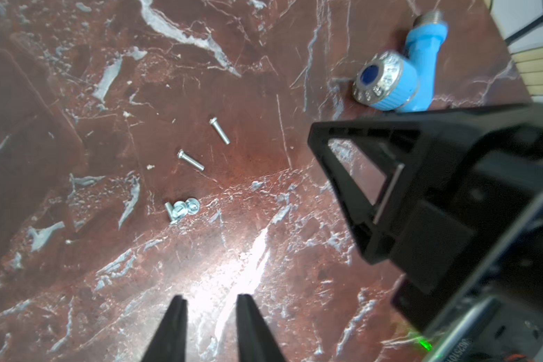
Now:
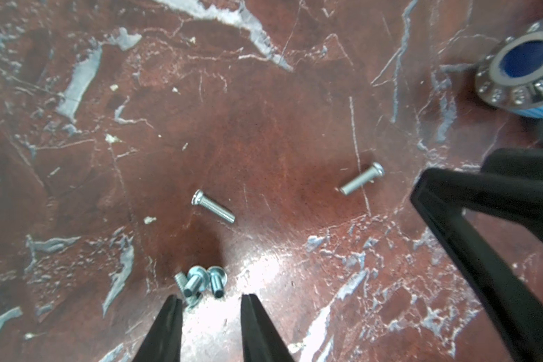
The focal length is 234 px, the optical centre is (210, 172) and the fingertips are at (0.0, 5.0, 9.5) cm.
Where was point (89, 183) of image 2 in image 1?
[112, 141]
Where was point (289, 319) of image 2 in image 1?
[240, 236]
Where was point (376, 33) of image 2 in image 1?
[292, 57]
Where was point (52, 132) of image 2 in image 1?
[89, 108]
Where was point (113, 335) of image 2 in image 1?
[125, 242]
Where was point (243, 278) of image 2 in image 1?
[210, 207]
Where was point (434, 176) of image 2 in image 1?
[315, 125]
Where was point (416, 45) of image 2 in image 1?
[316, 65]
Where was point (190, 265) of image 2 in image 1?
[176, 197]
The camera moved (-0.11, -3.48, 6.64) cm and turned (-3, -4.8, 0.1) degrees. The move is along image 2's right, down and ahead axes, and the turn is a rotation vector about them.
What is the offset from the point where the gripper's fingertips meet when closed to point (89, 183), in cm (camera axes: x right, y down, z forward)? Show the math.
In image 1: (112, 141)
Lens distortion: small
Corrected for the turn = (112, 141) rotated by (3, 4.8, -0.1) degrees = (134, 130)
Parallax in y = 130 - 183 = -53 px
Pixels from centre = 130 - 172 = -42 px
Depth = (focal length * move down - pixels from centre * move ahead) / parallax = (234 * (-3.48) - (-42) * 6.64) / (-53) = (-814.32 - (-278.88)) / (-53) = -535.44 / (-53) = 10.1 cm
Right of the camera = (x - centre x) * depth / focal length = (89 - 210) * 10.1 / 234 = -5.2 cm
Down from the camera = (y - centre y) * depth / focal length = (183 - 172) * 10.1 / 234 = 0.5 cm
Offset = (right, down, depth) - fingertips = (-5.2, 0.5, 10.1) - (0.0, 5.0, 9.5) = (-5.2, -4.5, 0.6) cm
Would the fingertips close on that exact spot? no
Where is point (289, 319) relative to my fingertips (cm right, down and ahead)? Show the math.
In image 1: (240, 236)
Lens distortion: small
Corrected for the turn = (240, 236) rotated by (3, 4.8, -0.1) degrees = (260, 224)
Parallax in y = 224 - 319 = -95 px
Pixels from centre = 224 - 172 = 52 px
Depth = (focal length * move down - pixels from centre * move ahead) / parallax = (234 * (-3.48) - 52 * 6.64) / (-95) = (-814.32 - 345.28) / (-95) = -1159.6 / (-95) = 12.2 cm
Right of the camera ≈ 4.1 cm
Down from the camera ≈ 7.2 cm
Offset = (right, down, depth) - fingertips = (4.1, 7.2, 12.2) - (0.0, 5.0, 9.5) = (4.1, 2.2, 2.7) cm
Would the fingertips close on that exact spot? no
